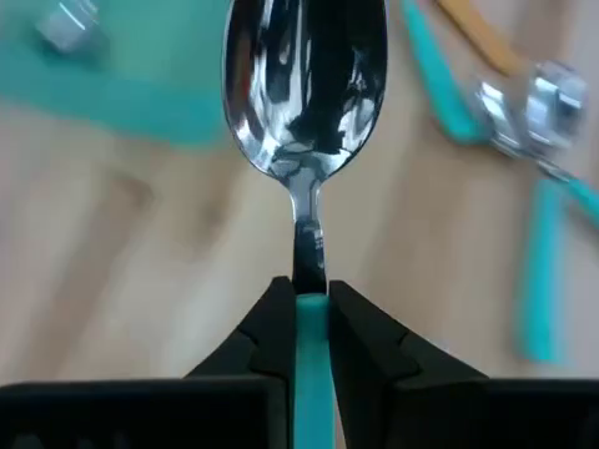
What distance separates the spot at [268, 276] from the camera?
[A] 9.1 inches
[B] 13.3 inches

A

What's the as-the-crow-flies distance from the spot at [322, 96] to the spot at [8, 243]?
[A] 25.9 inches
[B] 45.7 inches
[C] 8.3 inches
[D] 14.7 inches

C

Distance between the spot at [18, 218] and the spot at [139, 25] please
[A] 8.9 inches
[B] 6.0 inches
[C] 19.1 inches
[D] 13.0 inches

B

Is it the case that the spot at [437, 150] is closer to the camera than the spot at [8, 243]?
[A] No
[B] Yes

A

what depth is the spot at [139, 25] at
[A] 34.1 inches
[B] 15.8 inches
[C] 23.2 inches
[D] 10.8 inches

D

